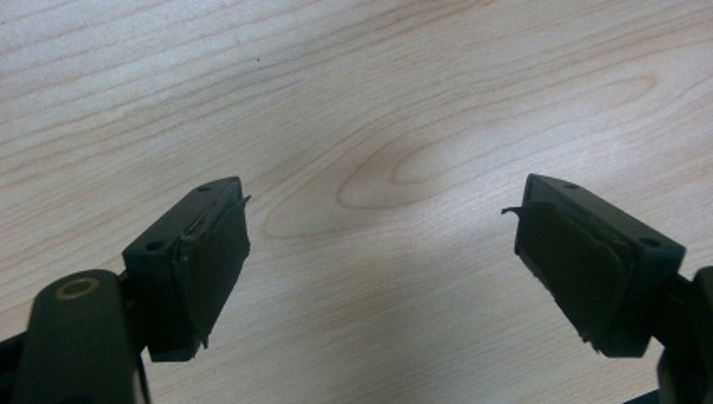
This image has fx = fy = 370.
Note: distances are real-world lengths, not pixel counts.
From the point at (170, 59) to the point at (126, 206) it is 0.054m.
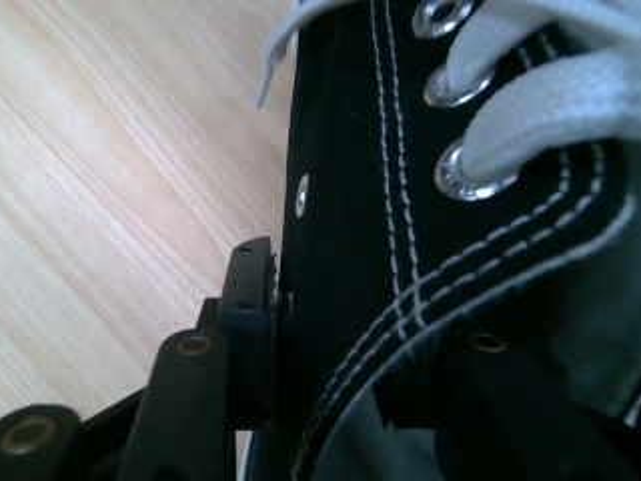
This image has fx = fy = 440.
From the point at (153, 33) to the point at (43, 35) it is 0.038m.
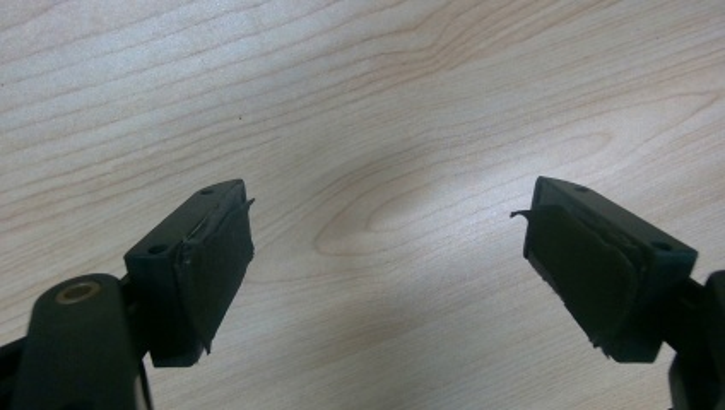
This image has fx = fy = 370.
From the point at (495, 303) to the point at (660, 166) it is 0.089m.
